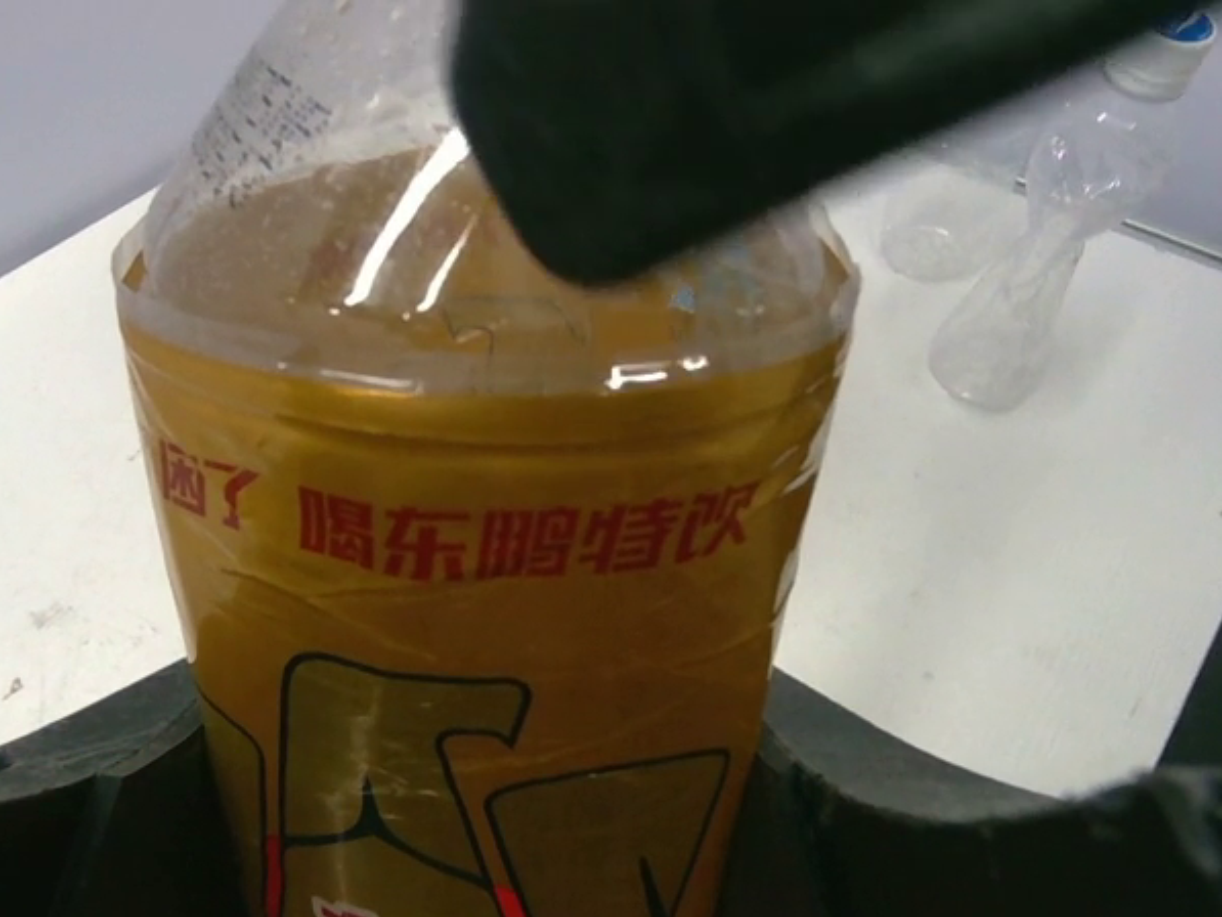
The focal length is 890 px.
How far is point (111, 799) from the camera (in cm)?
6.9
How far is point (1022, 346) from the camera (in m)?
0.466
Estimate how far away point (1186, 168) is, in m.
0.594
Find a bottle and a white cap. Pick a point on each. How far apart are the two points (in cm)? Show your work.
Bottle: pixel (1100, 164), depth ≈ 37.4 cm
White cap: pixel (1159, 86), depth ≈ 34.7 cm
Offset across the image ≈ 2.2 cm
Depth offset = 37.4 − 34.7 = 2.7 cm
Total distance = √(offset across the image² + depth offset²) = √(2.2² + 2.7²) = 3.5 cm
